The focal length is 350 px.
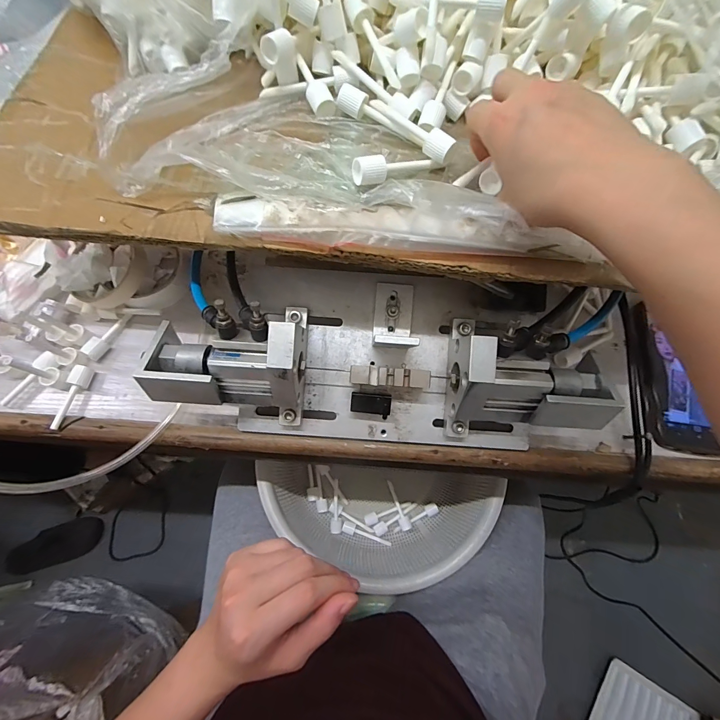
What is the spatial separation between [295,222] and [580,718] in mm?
1316

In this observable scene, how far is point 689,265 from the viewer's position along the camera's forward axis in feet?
0.488

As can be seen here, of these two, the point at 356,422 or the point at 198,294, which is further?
the point at 356,422

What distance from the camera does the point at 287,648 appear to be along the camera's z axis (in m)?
0.226

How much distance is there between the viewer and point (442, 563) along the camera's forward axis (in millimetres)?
469

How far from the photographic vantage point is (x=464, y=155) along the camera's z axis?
11.35 inches

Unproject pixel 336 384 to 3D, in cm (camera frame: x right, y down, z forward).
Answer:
(-2.3, 2.3, 33.4)

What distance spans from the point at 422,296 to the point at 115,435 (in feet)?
1.078

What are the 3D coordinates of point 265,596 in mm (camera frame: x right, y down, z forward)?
(-61, 153, 223)

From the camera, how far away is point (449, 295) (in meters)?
0.334

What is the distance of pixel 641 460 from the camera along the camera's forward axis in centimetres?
33.1

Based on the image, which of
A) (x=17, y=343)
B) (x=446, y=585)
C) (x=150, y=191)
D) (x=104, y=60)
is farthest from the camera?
(x=446, y=585)

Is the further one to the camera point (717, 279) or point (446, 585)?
point (446, 585)

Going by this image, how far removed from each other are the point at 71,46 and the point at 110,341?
27.5cm

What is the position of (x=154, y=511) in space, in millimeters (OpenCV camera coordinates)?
(-575, 424, 969)

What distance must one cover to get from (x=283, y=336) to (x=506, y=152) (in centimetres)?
18.9

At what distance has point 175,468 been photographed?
977mm

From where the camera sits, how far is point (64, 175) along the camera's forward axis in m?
0.273

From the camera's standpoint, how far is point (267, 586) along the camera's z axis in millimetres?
228

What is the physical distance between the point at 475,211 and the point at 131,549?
118.2cm

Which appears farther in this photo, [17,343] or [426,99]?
[17,343]

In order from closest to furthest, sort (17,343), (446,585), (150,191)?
(150,191) < (17,343) < (446,585)

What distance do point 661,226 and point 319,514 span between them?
21.88 inches
